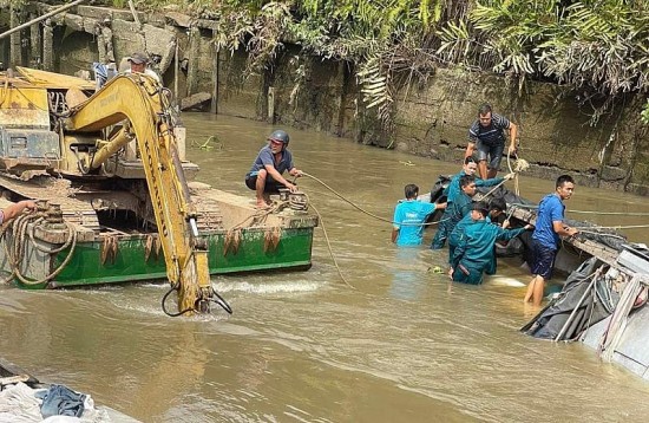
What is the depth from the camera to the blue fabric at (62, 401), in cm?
603.1
